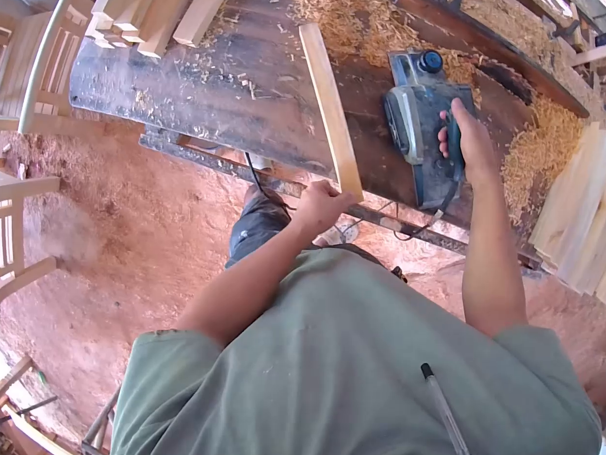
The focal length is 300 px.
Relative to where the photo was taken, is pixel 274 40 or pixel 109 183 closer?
pixel 274 40

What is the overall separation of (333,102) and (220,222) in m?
0.972

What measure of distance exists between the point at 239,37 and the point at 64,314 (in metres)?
1.927

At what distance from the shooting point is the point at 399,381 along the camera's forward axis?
21.6cm

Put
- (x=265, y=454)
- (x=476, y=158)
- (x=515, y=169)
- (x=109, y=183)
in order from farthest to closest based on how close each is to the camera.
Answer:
1. (x=109, y=183)
2. (x=515, y=169)
3. (x=476, y=158)
4. (x=265, y=454)

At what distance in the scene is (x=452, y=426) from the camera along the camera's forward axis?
0.164 meters

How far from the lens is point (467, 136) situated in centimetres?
38.8

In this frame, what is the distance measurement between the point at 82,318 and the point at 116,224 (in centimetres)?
69.0

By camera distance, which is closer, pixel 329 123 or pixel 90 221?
pixel 329 123

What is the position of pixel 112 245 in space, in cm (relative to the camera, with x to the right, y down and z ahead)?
(-102.1, 10.1, 136.0)

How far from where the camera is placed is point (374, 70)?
54.6cm

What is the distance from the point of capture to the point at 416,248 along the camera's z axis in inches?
51.95

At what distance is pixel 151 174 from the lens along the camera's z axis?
4.284 ft

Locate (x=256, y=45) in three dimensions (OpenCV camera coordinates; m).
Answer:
(-0.098, -0.377, 0.533)

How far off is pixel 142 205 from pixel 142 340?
1219mm

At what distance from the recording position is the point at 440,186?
1.861 feet

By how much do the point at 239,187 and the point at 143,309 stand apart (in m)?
0.869

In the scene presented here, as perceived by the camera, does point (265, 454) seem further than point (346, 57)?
No

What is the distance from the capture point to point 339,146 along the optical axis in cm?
53.8

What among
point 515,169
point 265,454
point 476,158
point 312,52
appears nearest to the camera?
point 265,454

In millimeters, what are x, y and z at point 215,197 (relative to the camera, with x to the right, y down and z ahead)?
(-405, -136, 1340)

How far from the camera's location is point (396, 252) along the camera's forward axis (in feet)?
4.493

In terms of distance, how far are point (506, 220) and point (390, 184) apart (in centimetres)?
28.1
